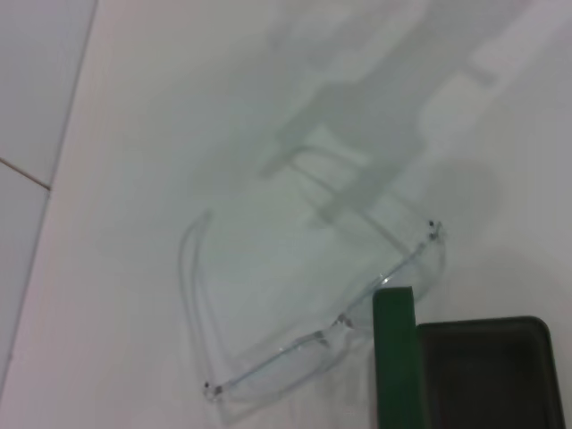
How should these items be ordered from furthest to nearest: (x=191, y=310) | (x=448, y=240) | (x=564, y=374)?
1. (x=191, y=310)
2. (x=448, y=240)
3. (x=564, y=374)

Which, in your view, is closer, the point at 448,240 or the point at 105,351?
the point at 448,240

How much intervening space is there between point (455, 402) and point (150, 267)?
0.225 metres

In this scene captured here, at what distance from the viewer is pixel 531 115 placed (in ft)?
1.032

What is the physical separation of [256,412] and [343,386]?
0.054 meters

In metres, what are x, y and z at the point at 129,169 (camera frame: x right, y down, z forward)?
(-0.123, -0.039, 0.444)

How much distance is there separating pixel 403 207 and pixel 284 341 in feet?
0.349

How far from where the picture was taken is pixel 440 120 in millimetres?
338

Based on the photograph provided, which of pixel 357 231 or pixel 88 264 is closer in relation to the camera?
pixel 357 231

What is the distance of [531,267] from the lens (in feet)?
0.921

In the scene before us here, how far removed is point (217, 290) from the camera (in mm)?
358

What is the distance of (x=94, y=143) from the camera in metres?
0.475

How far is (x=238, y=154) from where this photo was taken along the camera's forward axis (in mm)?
399

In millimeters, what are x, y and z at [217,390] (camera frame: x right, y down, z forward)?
(-38, 104, 328)

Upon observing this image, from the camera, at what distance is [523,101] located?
320 millimetres

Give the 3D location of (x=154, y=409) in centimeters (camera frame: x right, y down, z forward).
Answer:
(-7.9, 12.0, 34.2)

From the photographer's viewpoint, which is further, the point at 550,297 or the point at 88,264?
the point at 88,264

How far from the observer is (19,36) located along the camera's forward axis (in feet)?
1.471

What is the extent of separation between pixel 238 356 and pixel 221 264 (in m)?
0.065

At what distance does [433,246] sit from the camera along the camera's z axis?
1.007ft

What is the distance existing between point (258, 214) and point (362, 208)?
7.3 cm

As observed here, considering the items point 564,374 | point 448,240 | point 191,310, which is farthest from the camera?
point 191,310

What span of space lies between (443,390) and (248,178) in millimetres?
191
